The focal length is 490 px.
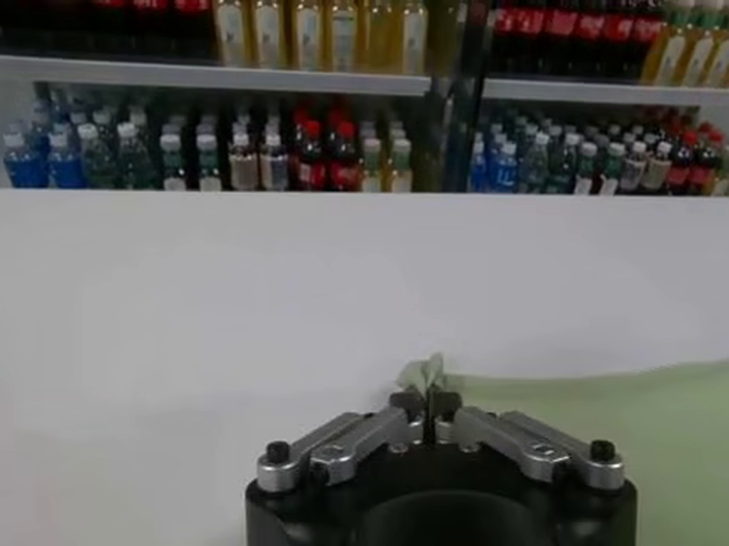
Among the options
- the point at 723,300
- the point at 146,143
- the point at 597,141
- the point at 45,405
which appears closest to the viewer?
the point at 45,405

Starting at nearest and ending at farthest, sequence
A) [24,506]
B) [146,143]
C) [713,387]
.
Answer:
[24,506] → [713,387] → [146,143]

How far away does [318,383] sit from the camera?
0.244 metres

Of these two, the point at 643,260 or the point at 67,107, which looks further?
the point at 67,107

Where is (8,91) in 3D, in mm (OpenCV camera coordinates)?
(-799, -408, 1150)

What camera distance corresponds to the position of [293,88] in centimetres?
102.0

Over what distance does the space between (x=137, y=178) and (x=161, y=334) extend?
0.940 meters

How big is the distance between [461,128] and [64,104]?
892mm

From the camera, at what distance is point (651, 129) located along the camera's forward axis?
1.352 m

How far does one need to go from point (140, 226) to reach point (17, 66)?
0.834 m

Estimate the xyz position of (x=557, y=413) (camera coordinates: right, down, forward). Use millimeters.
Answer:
(97, 70, 238)

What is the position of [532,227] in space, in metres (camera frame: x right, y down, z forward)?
(0.133, -0.036, 0.381)

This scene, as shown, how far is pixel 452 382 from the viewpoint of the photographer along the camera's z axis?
0.822 feet

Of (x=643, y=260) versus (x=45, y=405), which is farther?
(x=643, y=260)

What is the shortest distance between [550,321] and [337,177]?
35.65 inches

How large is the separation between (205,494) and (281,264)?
0.515ft

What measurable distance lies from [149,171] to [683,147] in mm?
1332

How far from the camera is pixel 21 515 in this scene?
0.604 ft

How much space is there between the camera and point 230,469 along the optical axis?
203mm

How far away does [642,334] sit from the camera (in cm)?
29.1

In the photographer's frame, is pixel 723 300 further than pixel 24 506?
Yes

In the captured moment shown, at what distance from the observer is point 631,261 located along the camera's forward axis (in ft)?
1.159

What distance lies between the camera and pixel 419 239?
0.357m
